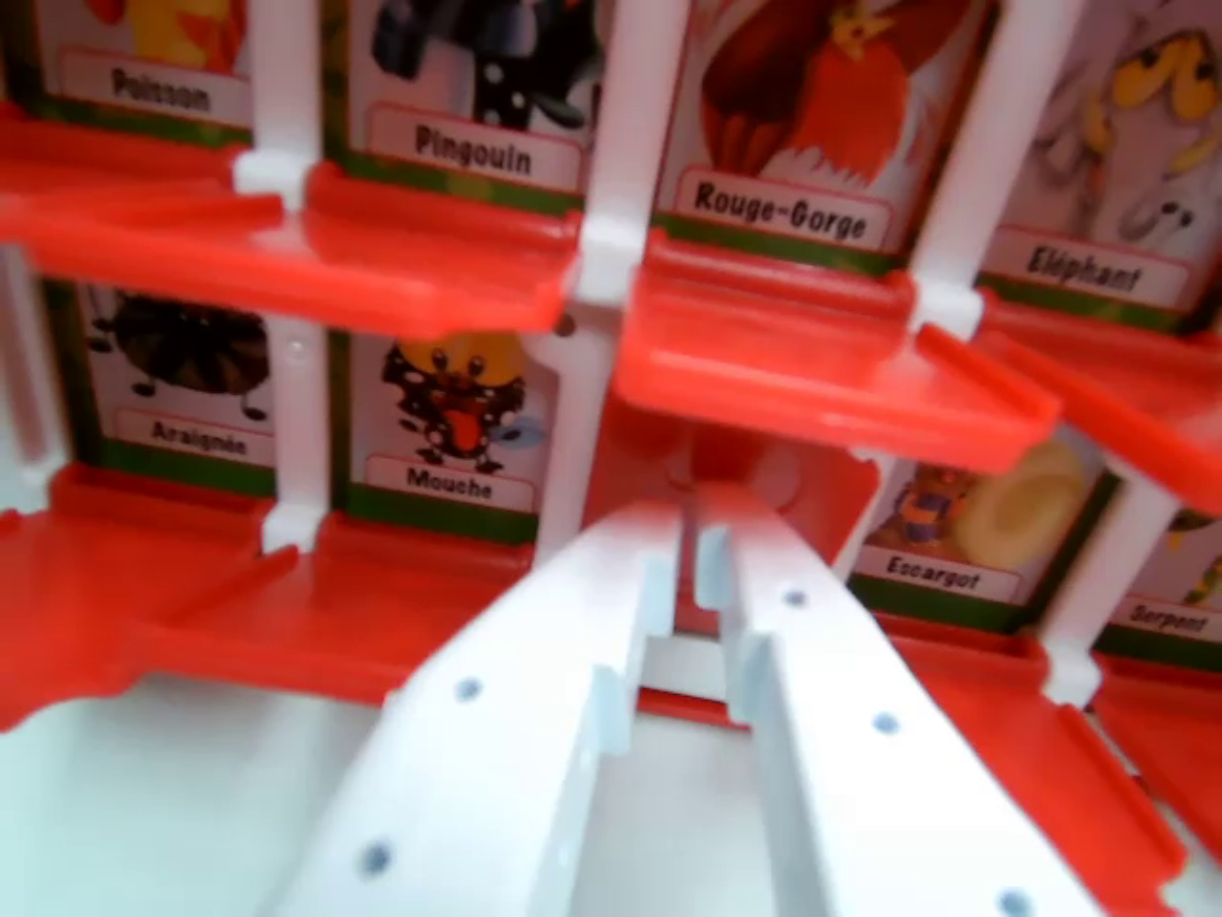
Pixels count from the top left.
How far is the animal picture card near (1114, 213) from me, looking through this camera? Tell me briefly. It's roughly 6.3 centimeters from the lens.
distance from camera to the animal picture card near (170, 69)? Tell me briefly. Depth: 6.3 centimeters.
